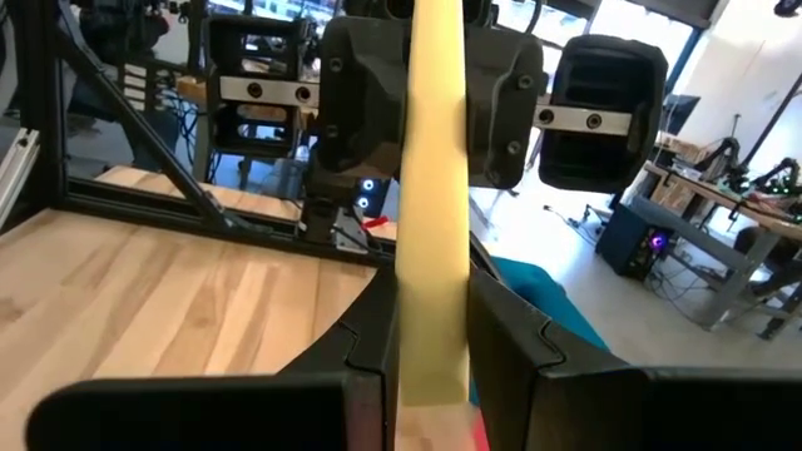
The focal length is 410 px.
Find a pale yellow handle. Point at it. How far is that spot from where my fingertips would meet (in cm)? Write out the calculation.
Where the fingertips would meet: at (438, 292), depth ≈ 10.9 cm
Pale yellow handle: at (432, 257), depth ≈ 10.4 cm
Forward = object depth − fingertip depth = 10.4 − 10.9 = -0.5 cm
Right of the fingertips ≈ -0.2 cm
Down from the fingertips ≈ -1.0 cm
Distance = √(forward² + right² + down²) = √((-0.5)² + (-0.2)² + (-1.0)²) = 1.1 cm
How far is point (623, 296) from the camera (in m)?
2.951
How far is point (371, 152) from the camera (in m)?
0.121
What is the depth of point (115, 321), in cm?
40.9
